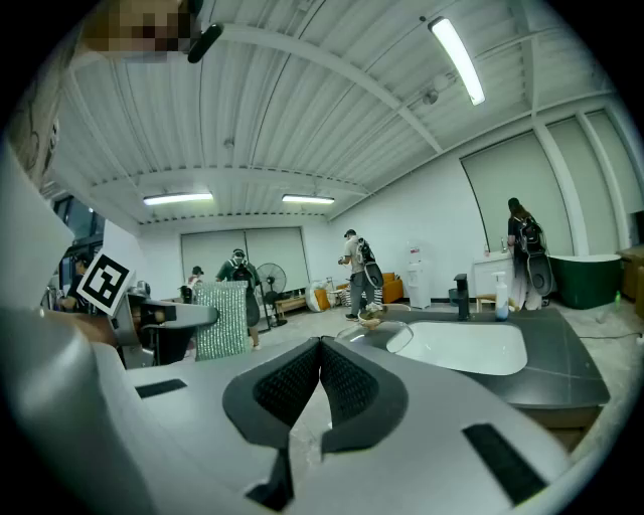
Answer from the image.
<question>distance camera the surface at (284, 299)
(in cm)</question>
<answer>406.2 cm</answer>
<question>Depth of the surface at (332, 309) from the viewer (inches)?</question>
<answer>152.0 in</answer>
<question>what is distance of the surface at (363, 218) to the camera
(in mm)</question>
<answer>4020 mm</answer>
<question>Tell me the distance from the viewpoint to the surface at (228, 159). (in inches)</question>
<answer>72.0 in</answer>
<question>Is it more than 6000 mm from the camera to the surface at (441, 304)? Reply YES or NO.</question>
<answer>NO</answer>
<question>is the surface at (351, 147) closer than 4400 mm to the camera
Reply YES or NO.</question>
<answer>YES</answer>
